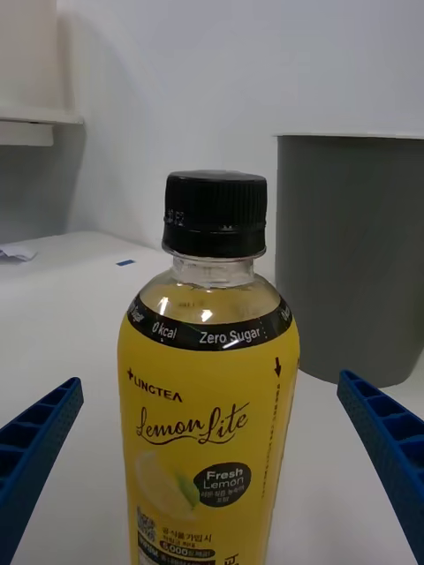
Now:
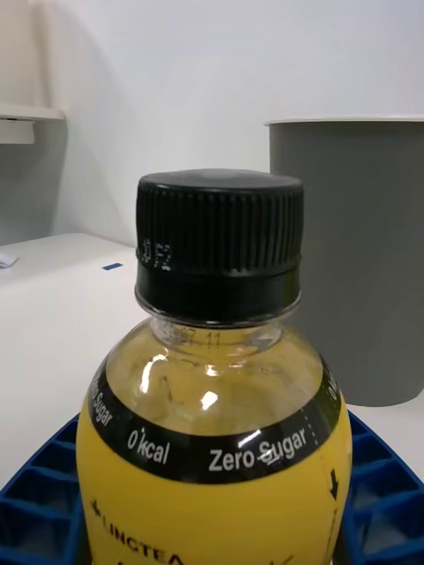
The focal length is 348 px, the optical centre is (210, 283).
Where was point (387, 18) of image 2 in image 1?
[384, 43]
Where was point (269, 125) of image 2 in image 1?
[277, 137]
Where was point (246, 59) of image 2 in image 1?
[257, 74]
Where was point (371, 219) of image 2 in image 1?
[363, 220]
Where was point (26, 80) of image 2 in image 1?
[49, 87]
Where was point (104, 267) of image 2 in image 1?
[118, 263]
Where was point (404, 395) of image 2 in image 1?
[392, 380]
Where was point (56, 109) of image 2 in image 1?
[76, 114]
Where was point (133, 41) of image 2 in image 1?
[152, 54]
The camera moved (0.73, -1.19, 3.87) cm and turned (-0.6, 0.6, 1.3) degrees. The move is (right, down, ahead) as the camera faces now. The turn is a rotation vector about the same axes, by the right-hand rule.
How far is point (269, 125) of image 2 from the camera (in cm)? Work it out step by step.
In image 1: (277, 137)
Lens distortion: small
Corrected for the turn = (277, 137) rotated by (0.6, -0.6, -1.3) degrees = (270, 132)
Disparity in y = 132 - 125 = 7 px, too small to triangulate
Estimated depth ≈ 27.2 cm
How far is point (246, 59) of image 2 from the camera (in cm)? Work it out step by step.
In image 1: (257, 74)
Lens distortion: small
Corrected for the turn = (257, 74) rotated by (0.6, -0.6, -1.3) degrees = (249, 68)
Disparity in y = 68 - 59 = 9 px, too small to triangulate
Estimated depth ≈ 43.3 cm
